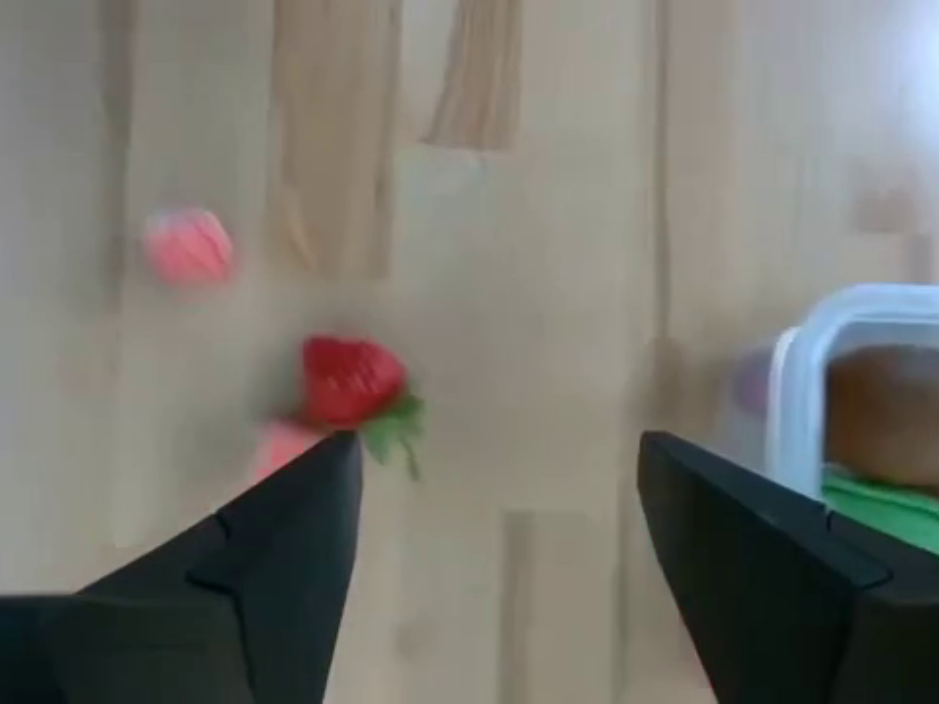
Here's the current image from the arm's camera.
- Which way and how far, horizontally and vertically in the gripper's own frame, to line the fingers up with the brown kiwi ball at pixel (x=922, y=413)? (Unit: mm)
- right by 142 millimetres, down by 36 millimetres
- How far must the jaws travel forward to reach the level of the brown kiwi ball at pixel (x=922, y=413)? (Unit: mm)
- 92 millimetres
